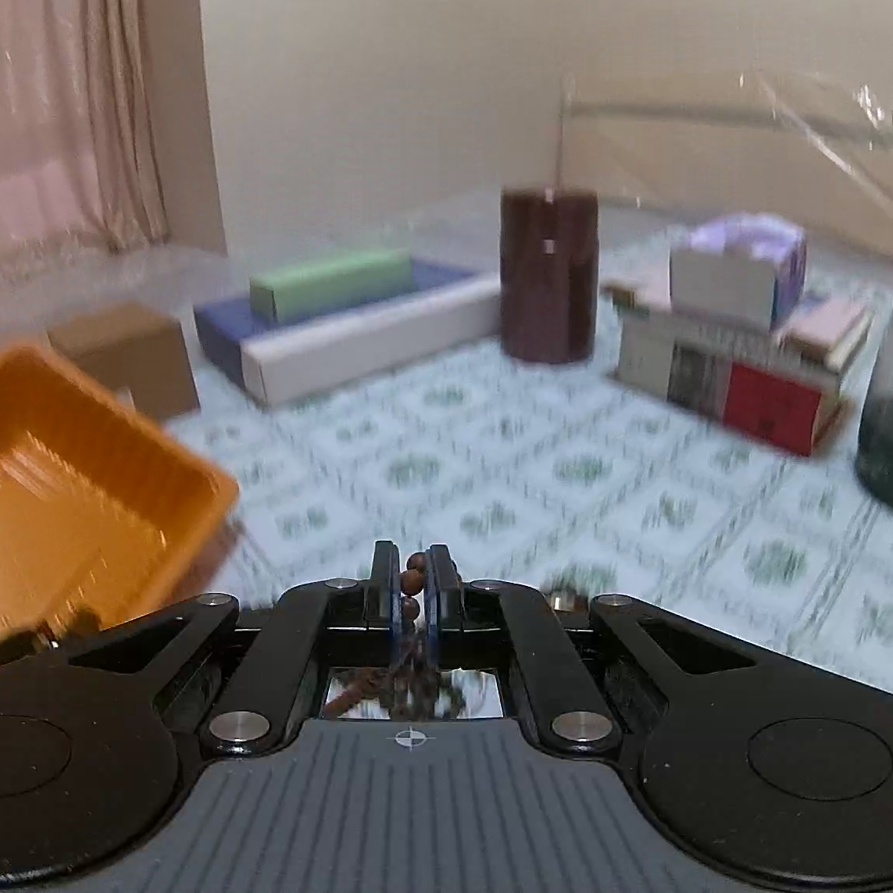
Prompt: Planning a pinch grasp: is the brown canister narrower than the 1.7in finger gap?
A) No
B) Yes
Response: A)

Prompt: In this image, which is closer: the brown canister or the tray?
A) the brown canister
B) the tray
Response: B)

Prompt: Find the distance between the tray seen at column 18, row 499 and the brown canister seen at column 548, row 224.
A) 21in
B) 34in
Response: A)

